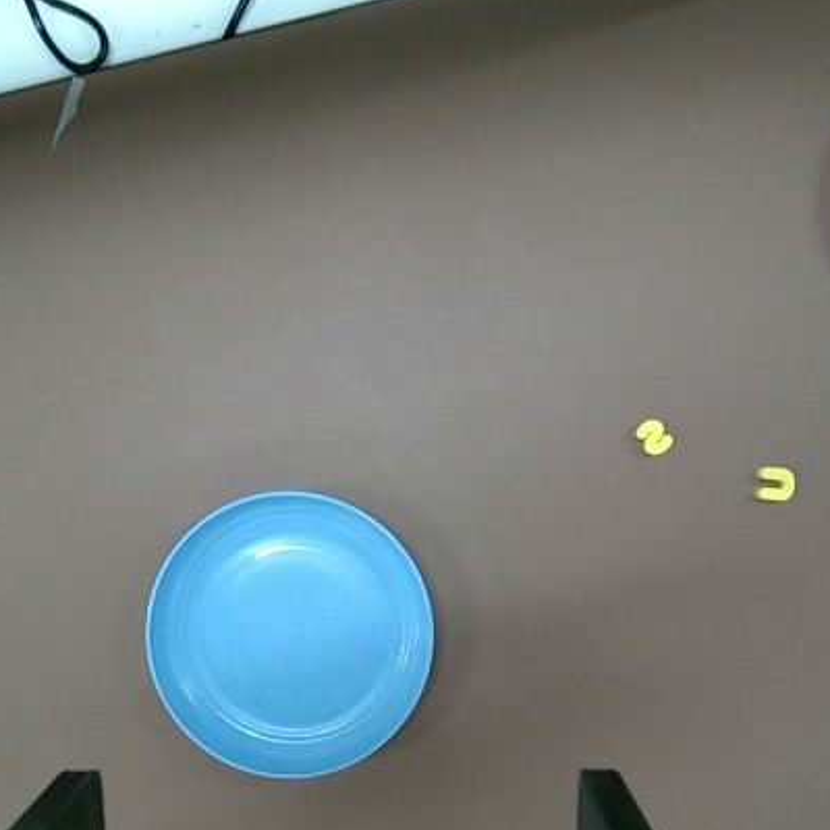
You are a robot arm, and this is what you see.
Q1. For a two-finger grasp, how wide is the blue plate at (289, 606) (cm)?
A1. Probably around 19.7 centimetres.

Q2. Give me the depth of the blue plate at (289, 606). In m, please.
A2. Approximately 0.567 metres.

